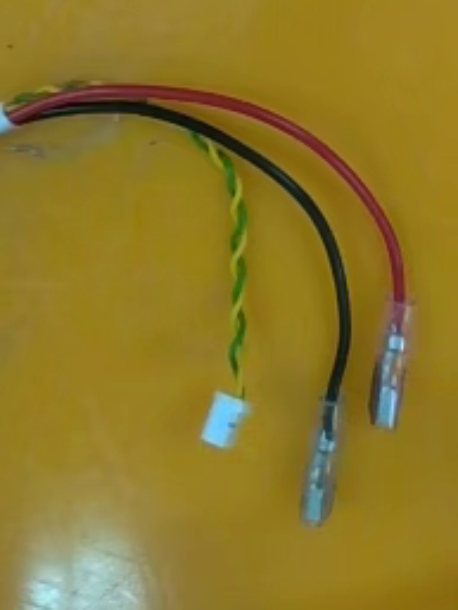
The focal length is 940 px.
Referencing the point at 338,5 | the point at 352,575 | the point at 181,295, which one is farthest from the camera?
the point at 352,575

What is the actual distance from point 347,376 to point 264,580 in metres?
0.04

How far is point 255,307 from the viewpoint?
0.528 ft

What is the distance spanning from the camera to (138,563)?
0.599 feet

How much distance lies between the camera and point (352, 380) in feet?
0.54

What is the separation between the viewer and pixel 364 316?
16.0cm

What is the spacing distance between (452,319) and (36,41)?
0.08m

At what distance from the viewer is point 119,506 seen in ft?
0.58

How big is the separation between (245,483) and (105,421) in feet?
0.09

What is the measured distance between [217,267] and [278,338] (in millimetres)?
17

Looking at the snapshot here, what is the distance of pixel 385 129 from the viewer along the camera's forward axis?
0.15 metres

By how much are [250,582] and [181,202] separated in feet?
0.25

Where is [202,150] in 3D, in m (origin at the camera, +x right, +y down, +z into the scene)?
(-0.004, -0.025, 0.150)

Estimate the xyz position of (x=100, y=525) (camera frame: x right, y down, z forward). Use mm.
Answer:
(-23, 40, 180)

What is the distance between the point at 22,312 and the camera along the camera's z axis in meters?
0.16

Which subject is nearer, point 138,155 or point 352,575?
point 138,155

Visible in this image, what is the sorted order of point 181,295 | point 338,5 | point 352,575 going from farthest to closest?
1. point 352,575
2. point 181,295
3. point 338,5

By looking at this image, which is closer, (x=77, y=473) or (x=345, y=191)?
(x=345, y=191)

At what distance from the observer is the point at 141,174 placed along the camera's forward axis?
0.501 feet

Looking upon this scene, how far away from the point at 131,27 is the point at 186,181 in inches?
1.02

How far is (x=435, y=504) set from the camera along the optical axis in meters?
0.17

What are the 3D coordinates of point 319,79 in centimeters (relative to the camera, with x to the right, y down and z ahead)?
(1.4, -3.6, 14.5)

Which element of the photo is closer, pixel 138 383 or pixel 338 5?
pixel 338 5
